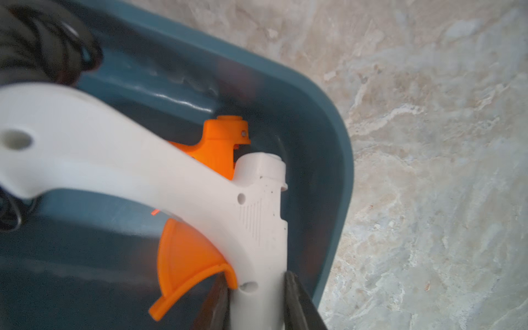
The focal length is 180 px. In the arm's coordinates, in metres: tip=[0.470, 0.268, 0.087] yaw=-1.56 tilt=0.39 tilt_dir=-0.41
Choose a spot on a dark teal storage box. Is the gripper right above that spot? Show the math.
Dark teal storage box: at (79, 280)
Going straight down, the gripper lands at: (257, 280)
Gap right in the picture ≈ -0.128 m
Gap up in the picture ≈ -0.032 m
Picture right, in the arm's axes = (cos(yaw), sin(yaw)) = (cos(-1.56), sin(-1.56)) = (0.011, -1.000)
Picture up, in the arm's axes = (-sin(yaw), cos(yaw)) = (1.000, 0.011)
Move = gap right × picture right + gap up × picture up = -0.128 × (0.011, -1.000) + (-0.032) × (1.000, 0.011) = (-0.033, 0.128) m
New position = tip + move = (0.470, 0.268) + (-0.033, 0.128) = (0.437, 0.396) m
Length of the move = √((-0.033)² + 0.128²) = 0.132 m
Lined up (within 0.02 m)? 0.132 ≥ 0.02, so no
